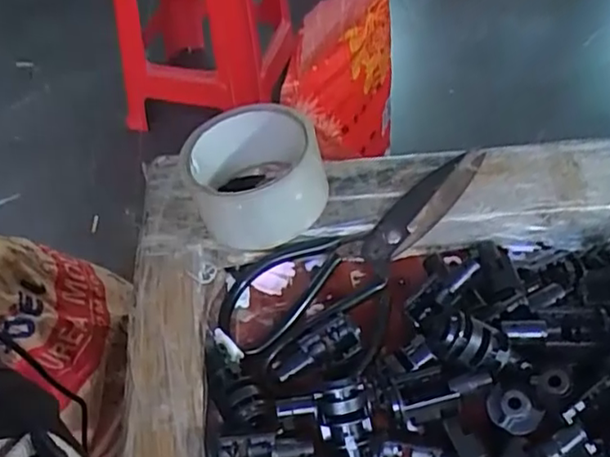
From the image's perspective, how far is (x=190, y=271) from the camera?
0.40 meters

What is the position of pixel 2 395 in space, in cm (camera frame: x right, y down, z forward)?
(-12.9, 7.1, 25.4)

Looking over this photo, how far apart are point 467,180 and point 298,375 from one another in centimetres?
17.1

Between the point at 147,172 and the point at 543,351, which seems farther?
the point at 147,172

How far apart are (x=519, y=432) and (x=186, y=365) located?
0.18m

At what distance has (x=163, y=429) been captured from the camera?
1.067 feet

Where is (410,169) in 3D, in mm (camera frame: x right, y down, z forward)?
(72, -40, 438)

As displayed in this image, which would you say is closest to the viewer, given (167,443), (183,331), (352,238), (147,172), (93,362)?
(167,443)

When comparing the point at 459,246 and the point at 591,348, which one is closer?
the point at 591,348

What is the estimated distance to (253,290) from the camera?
401 millimetres

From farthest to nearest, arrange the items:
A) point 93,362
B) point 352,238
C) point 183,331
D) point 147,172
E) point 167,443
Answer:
point 93,362, point 147,172, point 352,238, point 183,331, point 167,443

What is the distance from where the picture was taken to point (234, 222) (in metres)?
0.42

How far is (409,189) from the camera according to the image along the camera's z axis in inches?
16.64

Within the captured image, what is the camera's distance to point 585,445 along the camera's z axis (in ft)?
0.98

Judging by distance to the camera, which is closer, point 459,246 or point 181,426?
point 181,426

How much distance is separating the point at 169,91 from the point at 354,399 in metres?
1.60

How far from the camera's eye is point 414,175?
0.43m

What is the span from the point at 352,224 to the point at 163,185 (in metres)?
0.14

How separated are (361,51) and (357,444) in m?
0.53

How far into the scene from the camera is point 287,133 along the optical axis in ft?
1.40

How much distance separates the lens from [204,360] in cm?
36.2

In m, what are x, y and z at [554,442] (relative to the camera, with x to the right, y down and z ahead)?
(0.116, 0.100, 0.294)

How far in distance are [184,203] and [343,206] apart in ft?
0.37
